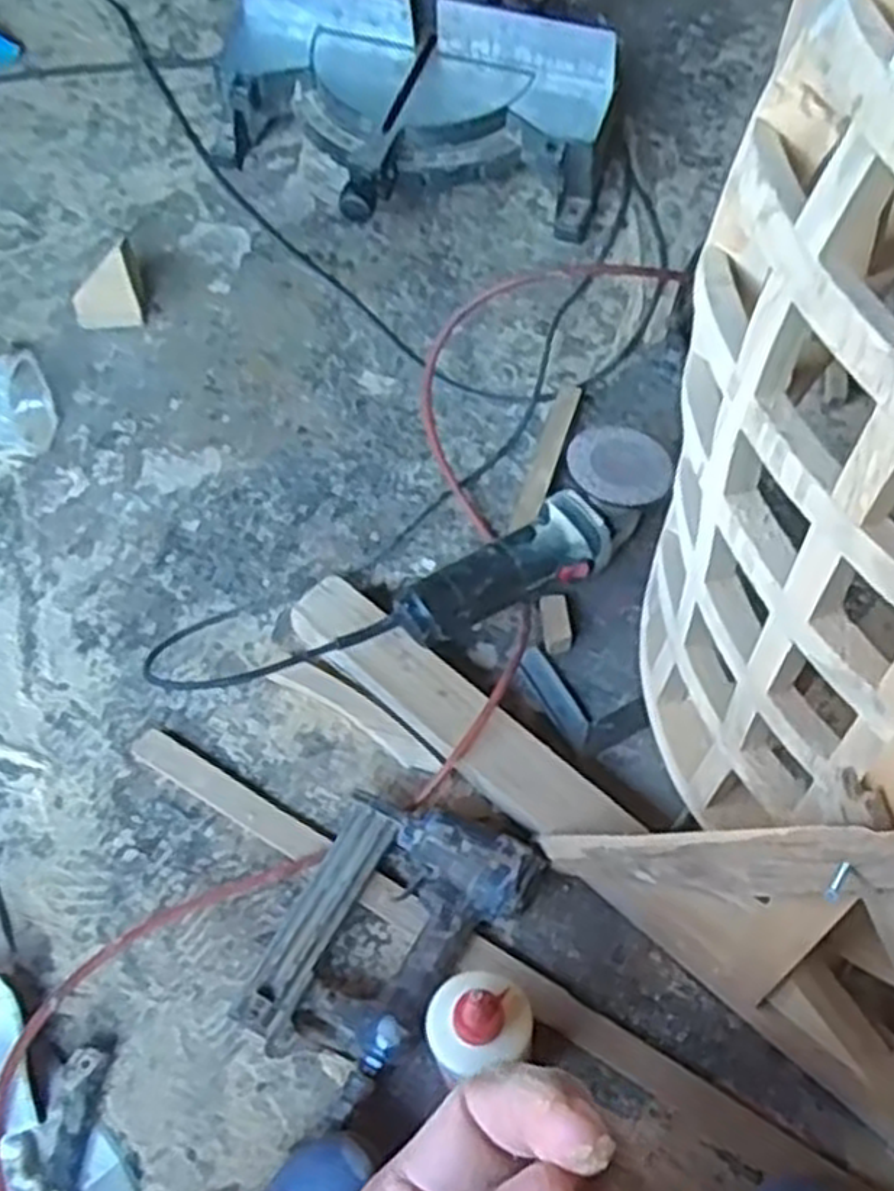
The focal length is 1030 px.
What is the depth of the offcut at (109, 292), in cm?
109.3
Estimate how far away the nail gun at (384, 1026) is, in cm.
80.9
